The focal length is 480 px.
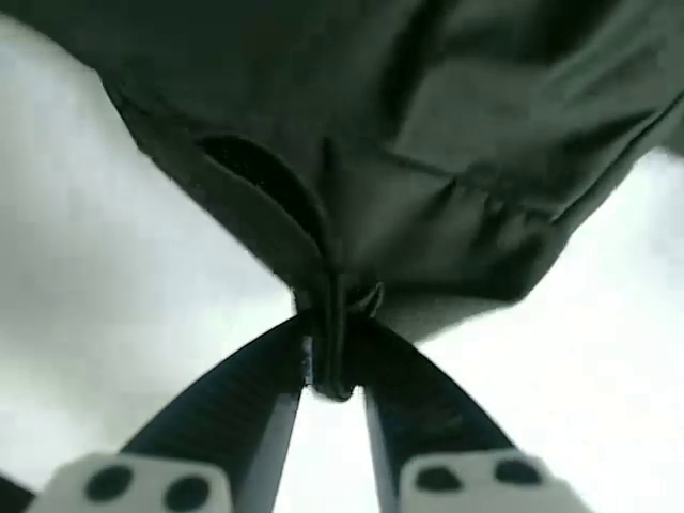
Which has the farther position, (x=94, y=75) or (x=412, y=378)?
(x=94, y=75)

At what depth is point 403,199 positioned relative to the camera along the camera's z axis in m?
0.155

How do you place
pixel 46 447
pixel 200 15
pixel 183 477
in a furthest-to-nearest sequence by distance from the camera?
1. pixel 46 447
2. pixel 200 15
3. pixel 183 477

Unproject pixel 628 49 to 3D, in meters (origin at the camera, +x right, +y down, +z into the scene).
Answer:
(0.079, -0.059, 0.138)

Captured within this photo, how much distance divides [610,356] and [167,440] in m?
0.167

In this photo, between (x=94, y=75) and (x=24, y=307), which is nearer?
(x=94, y=75)

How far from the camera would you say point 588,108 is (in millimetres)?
145

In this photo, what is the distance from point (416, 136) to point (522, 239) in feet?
0.164

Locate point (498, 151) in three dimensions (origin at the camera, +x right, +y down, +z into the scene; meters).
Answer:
(0.045, -0.033, 0.151)

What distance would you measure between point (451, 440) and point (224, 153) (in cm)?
11.0

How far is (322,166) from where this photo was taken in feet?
0.501

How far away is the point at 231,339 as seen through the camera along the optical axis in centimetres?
18.8

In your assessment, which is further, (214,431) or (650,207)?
(650,207)

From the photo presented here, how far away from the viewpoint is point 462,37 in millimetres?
137

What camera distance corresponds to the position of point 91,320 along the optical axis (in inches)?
7.31

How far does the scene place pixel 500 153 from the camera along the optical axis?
0.151 m

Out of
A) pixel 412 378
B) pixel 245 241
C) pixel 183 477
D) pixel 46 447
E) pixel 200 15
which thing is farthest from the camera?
pixel 46 447

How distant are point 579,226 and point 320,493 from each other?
0.536 ft

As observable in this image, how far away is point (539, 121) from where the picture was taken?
0.483ft

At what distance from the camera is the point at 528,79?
0.140 m

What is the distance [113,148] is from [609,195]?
0.162m

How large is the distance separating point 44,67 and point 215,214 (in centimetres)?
6.7

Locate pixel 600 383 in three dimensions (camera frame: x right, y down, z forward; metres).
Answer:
(0.098, 0.050, 0.192)
